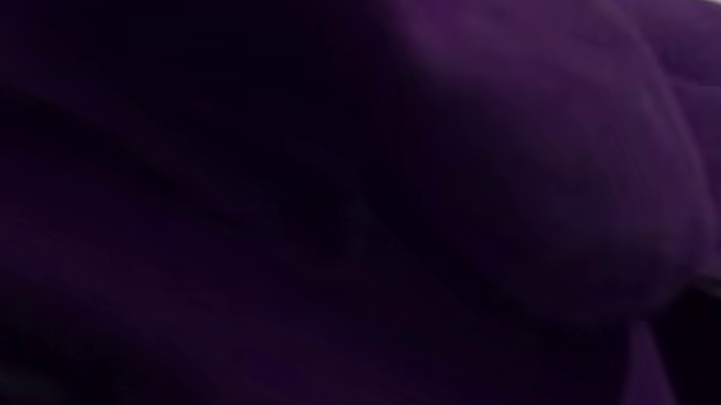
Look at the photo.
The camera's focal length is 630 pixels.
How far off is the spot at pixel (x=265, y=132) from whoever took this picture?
3.2 inches
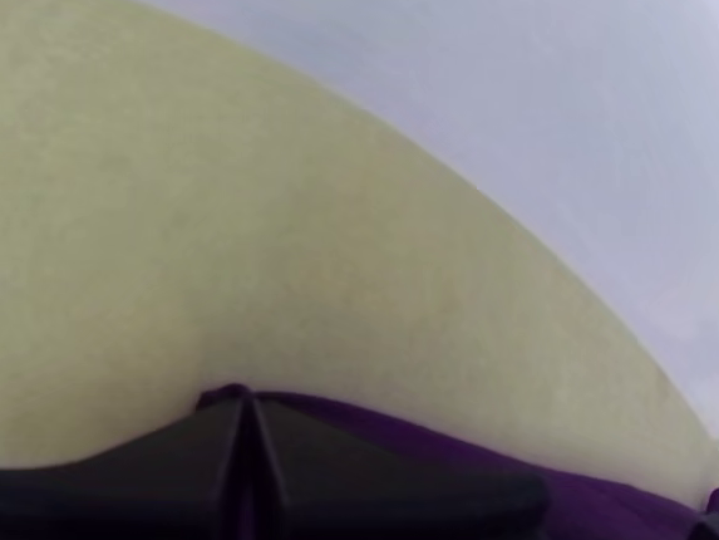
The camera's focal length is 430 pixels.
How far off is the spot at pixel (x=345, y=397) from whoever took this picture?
5.6 inches
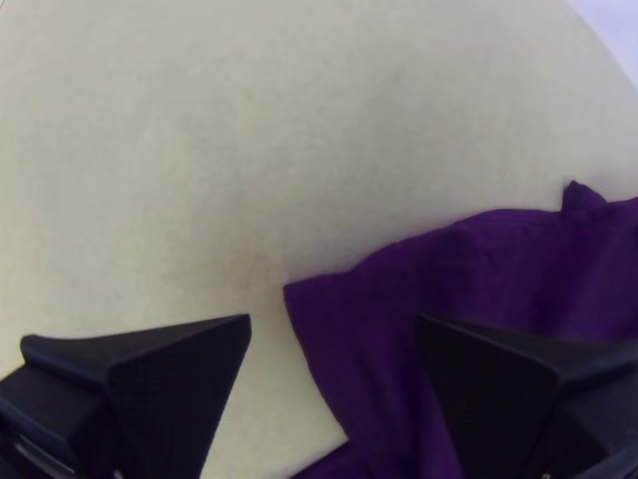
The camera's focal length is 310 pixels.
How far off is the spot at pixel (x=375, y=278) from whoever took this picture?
5.9 inches
